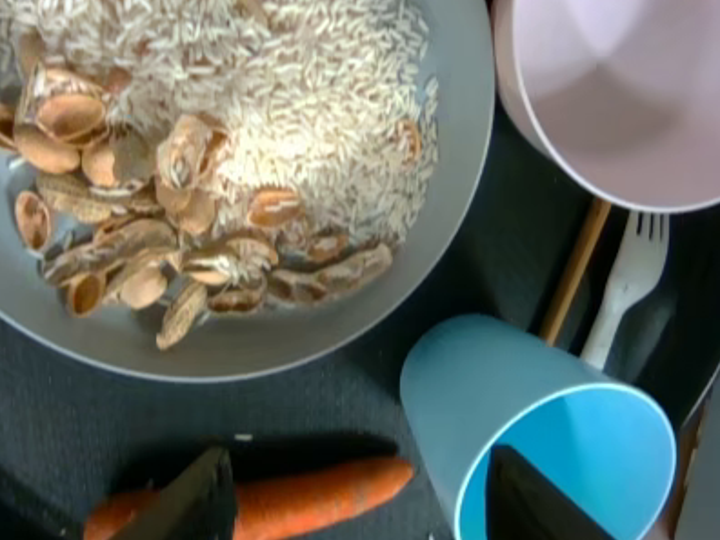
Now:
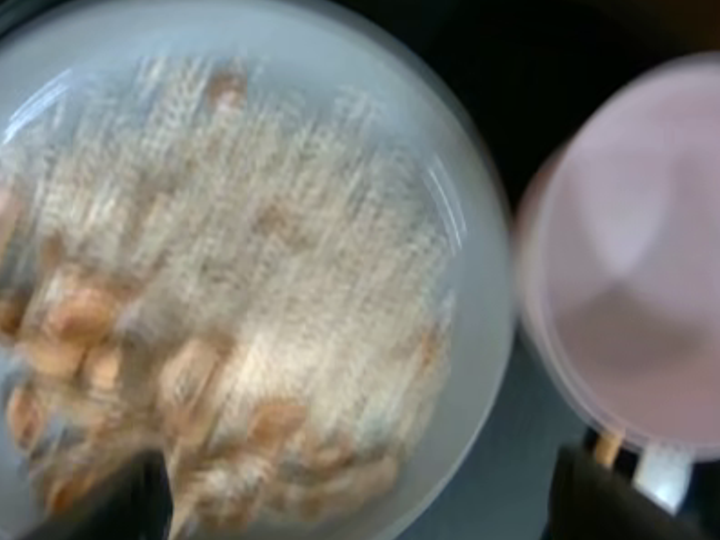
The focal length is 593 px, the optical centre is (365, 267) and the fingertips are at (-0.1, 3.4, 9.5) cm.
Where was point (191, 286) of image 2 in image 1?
[175, 72]
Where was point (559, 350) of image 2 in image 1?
[537, 130]
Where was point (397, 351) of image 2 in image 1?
[383, 140]
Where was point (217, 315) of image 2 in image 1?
[204, 99]
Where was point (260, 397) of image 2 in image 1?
[255, 185]
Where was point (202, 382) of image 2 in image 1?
[197, 168]
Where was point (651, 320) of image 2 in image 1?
[632, 102]
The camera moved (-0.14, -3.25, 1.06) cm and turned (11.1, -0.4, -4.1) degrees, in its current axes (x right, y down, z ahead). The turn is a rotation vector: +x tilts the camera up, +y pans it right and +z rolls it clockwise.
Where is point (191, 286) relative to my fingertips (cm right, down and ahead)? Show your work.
Same point in image 1: (175, 72)
Lens distortion: small
Corrected for the turn = (175, 72) rotated by (-11.1, 0.4, 4.1) degrees = (198, 181)
Disparity in y = 181 − 286 = -105 px
Pixels from centre = 181 − 267 = -86 px
Depth = (focal length × move down − pixels from centre × move ahead) / disparity = (593 × (-3.25) − (-86) × 1.06) / (-105) = (-1927.25 − (-91.16)) / (-105) = -1836.09 / (-105) = 17.5 cm
Right of the camera = (x − centre x) × depth / focal length = (191 − 365) × 17.5 / 593 = -5.1 cm
Down from the camera = (y − centre y) × depth / focal length = (286 − 267) × 17.5 / 593 = 0.6 cm
Offset = (right, down, depth) − fingertips = (-5.1, 0.6, 17.5) − (-0.1, 3.4, 9.5) = (-5.0, -2.8, 8.0) cm
If I closed now, would that point be between the fingertips? no
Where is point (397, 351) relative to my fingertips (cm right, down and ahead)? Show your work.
Same point in image 1: (383, 140)
Lens distortion: small
Corrected for the turn = (383, 140) rotated by (-11.1, 0.4, 4.1) degrees = (391, 258)
Disparity in y = 258 − 351 = -93 px
Pixels from centre = 258 − 267 = -9 px
Depth = (focal length × move down − pixels from centre × move ahead) / disparity = (593 × (-3.25) − (-9) × 1.06) / (-93) = (-1927.25 − (-9.54)) / (-93) = -1917.71 / (-93) = 20.6 cm
Right of the camera = (x − centre x) × depth / focal length = (397 − 365) × 20.6 / 593 = 1.1 cm
Down from the camera = (y − centre y) × depth / focal length = (351 − 267) × 20.6 / 593 = 2.9 cm
Offset = (right, down, depth) − fingertips = (1.1, 2.9, 20.6) − (-0.1, 3.4, 9.5) = (1.2, -0.5, 11.1) cm
If I closed now, would that point be between the fingertips? no
